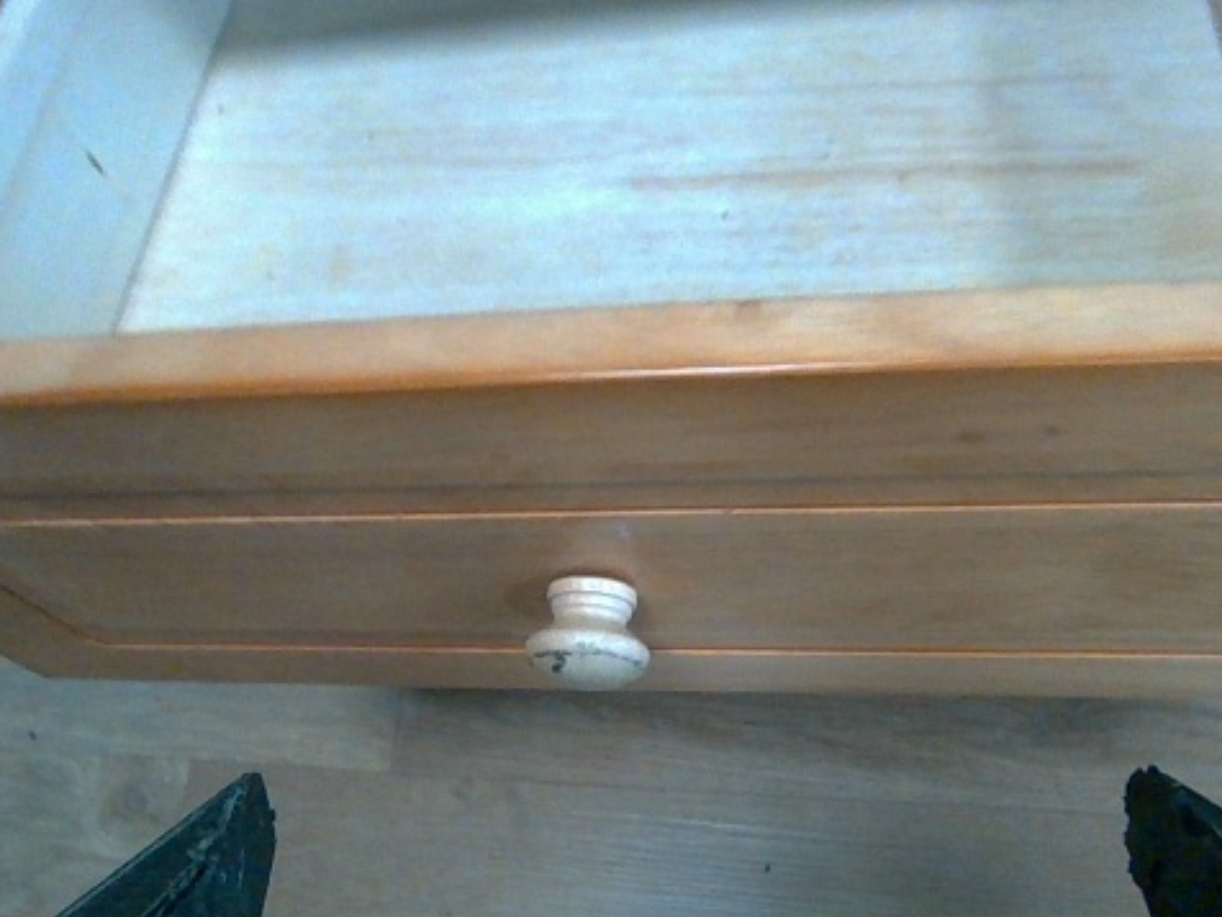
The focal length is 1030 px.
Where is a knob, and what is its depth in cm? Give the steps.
Location: (586, 648)
Opposite edges: (587, 576), (587, 689)
Apparent size = 689 - 576 = 113 px
Actual size: about 2.3 cm
Depth = focal length * actual size / apparent size = 1030 * 2.3 / 113 = 21.0 cm
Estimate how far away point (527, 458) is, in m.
0.17
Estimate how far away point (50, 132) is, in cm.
28.7
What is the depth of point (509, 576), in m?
0.22
